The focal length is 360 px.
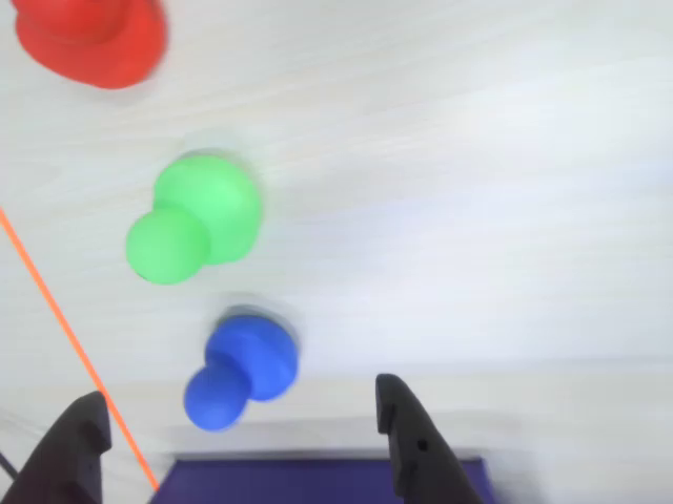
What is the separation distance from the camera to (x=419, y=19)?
159 mm

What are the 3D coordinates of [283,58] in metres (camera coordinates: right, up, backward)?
(-0.011, 0.105, -0.176)

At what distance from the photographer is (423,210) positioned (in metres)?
0.17

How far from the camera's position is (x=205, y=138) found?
0.19 meters

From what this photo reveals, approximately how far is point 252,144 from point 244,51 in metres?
0.04

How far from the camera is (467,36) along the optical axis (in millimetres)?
157

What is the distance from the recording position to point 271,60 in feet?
0.58

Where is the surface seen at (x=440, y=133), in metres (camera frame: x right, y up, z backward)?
(0.061, 0.065, -0.167)

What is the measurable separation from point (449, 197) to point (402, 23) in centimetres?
7.9

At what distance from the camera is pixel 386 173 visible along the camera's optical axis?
0.577ft

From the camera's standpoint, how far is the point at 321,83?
6.85 inches

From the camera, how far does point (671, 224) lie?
152 millimetres

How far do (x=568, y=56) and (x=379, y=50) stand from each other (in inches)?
3.06

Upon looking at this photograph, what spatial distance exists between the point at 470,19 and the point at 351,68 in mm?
53

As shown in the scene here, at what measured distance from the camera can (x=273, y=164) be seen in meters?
0.19

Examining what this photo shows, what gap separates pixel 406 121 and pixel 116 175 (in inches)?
6.39

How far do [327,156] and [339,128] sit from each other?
14 mm

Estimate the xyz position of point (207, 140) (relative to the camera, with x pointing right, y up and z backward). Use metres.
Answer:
(-0.053, 0.072, -0.194)
